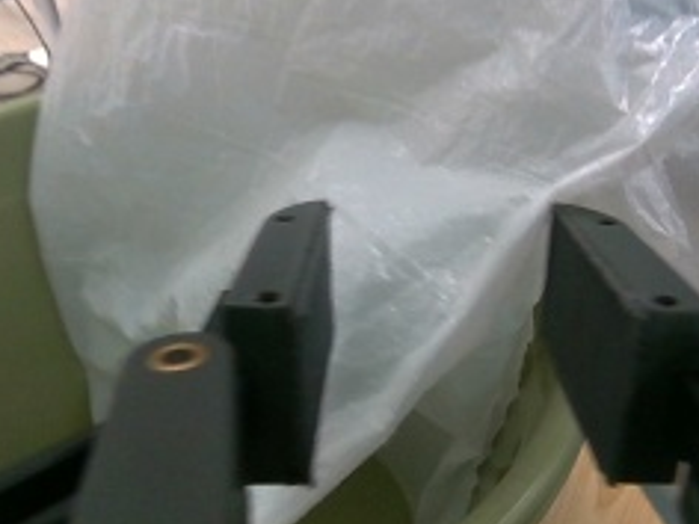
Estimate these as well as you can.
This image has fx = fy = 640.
Of point (484, 25) and point (623, 327), the one sitting further away is point (484, 25).
The camera sees point (664, 418) at a depth of 7 cm.
Point (552, 430) has a depth from the camera of 13 cm.
From the viewpoint of this photo, point (661, 436) is 7 cm away.
